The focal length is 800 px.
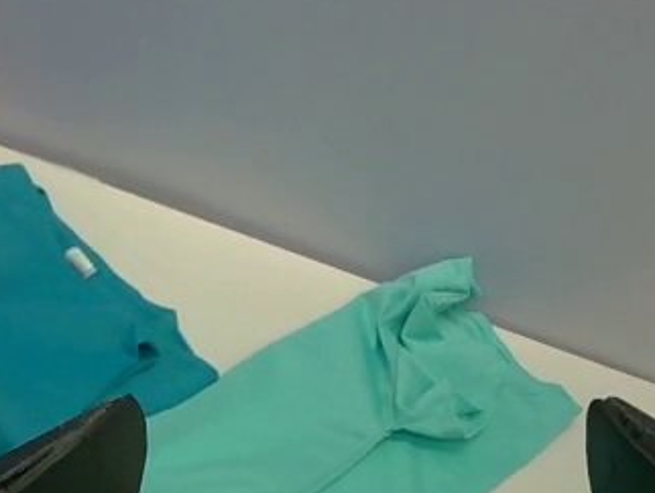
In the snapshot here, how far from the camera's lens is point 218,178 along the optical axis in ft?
2.40

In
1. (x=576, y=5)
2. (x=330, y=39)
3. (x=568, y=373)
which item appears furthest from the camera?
(x=568, y=373)

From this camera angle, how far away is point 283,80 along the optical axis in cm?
65.7

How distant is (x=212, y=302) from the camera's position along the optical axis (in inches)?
27.27

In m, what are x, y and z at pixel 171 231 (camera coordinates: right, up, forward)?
(-0.137, 0.012, 0.732)

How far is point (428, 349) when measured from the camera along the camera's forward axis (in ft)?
2.44

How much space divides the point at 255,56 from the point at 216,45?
0.03m

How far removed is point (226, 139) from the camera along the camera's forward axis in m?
0.70

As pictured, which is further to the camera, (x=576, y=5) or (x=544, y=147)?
(x=544, y=147)

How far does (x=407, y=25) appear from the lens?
614 millimetres

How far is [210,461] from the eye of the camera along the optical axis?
0.58 metres

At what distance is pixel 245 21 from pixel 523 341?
1.398 ft

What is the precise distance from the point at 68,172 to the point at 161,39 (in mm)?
164

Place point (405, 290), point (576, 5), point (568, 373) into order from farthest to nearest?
point (568, 373) → point (405, 290) → point (576, 5)

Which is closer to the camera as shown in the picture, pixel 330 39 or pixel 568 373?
pixel 330 39

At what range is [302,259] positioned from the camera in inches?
30.49

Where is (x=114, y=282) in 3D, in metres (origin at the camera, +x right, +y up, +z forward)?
(-0.168, -0.030, 0.654)

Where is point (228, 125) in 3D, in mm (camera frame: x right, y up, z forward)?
(-81, 100, 692)

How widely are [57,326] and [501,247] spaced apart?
40.4 cm

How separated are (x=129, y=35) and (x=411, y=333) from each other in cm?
34.7

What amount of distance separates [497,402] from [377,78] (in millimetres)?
320

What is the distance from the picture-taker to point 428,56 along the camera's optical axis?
63.0 cm

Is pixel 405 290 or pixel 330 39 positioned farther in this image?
pixel 405 290
